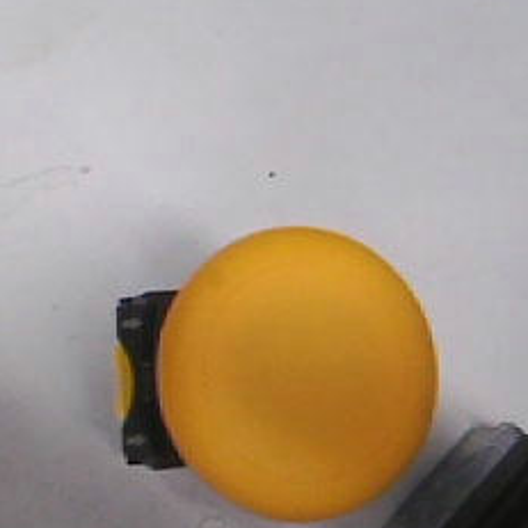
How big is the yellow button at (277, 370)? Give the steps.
Physical size ≈ 3.8 cm
Edge pixels: (277, 229), (277, 520)
Apparent size = 520 - 229 = 291 px
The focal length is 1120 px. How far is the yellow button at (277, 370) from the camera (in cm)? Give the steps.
Depth = focal length * physical size / apparent size = 1120 * 3.8 / 291 = 14.6 cm
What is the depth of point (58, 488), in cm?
20.8
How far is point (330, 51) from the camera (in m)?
0.24
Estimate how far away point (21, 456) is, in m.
0.21
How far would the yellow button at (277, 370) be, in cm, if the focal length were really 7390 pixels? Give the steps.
Depth = focal length * physical size / apparent size = 7390 * 3.8 / 291 = 96.5 cm
